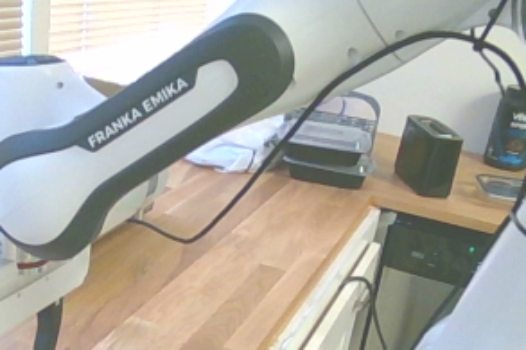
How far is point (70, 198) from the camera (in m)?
0.492
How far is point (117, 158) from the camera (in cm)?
47.9
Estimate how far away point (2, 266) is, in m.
0.635
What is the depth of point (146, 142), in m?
0.471
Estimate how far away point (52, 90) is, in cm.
58.2
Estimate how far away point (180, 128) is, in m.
0.464
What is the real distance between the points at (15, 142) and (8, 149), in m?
0.007
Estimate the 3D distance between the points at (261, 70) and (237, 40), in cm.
2.4
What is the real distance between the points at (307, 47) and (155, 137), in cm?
11.4
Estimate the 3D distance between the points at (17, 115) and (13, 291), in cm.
17.1
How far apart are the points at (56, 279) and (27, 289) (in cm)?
4.7
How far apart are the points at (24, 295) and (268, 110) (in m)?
0.329
